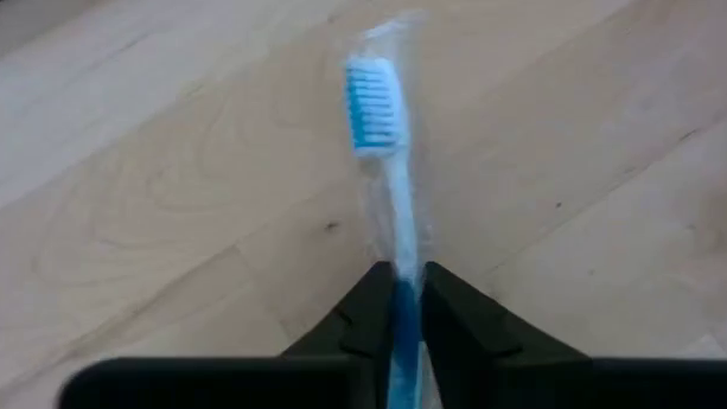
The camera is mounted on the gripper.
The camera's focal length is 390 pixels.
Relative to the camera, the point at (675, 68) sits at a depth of 4.4 inches.
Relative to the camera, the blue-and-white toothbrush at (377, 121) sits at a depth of 4.0 inches.
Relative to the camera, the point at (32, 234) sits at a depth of 4.2 inches.
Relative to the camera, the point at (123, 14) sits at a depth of 4.5 inches.
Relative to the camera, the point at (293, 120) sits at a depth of 4.3 inches.
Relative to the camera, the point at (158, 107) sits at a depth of 4.4 inches.
